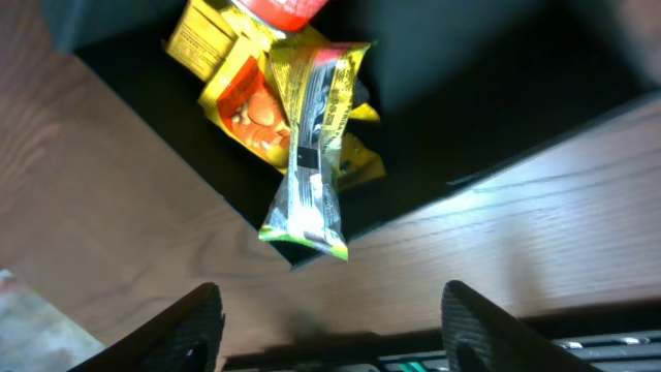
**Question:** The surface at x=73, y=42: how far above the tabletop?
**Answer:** Its height is 80 mm.

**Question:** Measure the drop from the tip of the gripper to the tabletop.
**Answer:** The drop is 159 mm.

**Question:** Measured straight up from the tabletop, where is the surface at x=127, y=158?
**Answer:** It's 0 mm up.

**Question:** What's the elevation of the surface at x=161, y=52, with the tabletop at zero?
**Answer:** Its height is 33 mm.

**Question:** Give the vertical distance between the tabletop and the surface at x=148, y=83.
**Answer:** Its height is 58 mm.

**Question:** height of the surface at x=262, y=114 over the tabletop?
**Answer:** Its height is 49 mm.

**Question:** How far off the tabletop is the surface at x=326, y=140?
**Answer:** Its height is 68 mm.

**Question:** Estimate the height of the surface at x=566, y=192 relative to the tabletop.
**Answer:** Its height is 0 mm.

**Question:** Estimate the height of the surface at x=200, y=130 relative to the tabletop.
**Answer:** Its height is 55 mm.

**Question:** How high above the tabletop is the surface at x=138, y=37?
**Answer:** It's 40 mm up.

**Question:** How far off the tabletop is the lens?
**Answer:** It's 214 mm up.

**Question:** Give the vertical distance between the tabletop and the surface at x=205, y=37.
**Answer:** Its height is 32 mm.

